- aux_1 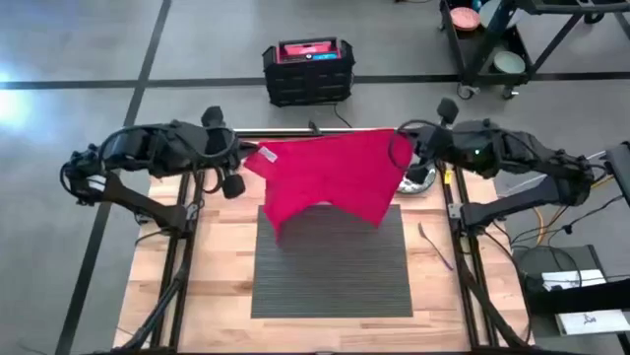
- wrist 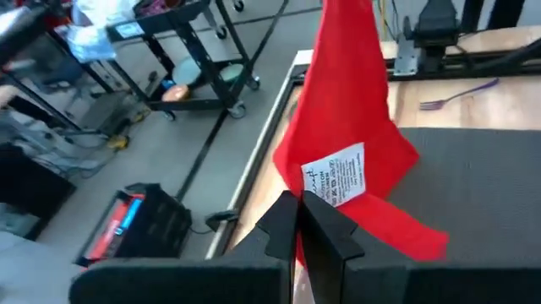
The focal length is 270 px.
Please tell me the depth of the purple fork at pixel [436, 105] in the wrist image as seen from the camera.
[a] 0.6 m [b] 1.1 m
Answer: [a] 0.6 m
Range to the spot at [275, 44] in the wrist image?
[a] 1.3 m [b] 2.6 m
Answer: [b] 2.6 m
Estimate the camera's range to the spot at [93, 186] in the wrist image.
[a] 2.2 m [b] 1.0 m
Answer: [a] 2.2 m
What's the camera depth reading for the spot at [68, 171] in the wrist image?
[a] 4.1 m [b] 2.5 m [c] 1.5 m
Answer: [b] 2.5 m
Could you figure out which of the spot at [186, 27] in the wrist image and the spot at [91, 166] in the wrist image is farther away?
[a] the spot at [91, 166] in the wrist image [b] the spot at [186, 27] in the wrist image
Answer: [a] the spot at [91, 166] in the wrist image
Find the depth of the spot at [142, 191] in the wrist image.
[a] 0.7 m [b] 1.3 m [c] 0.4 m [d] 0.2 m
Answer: [b] 1.3 m
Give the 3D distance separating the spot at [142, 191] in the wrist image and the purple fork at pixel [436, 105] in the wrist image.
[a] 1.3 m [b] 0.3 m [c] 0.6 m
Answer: [a] 1.3 m
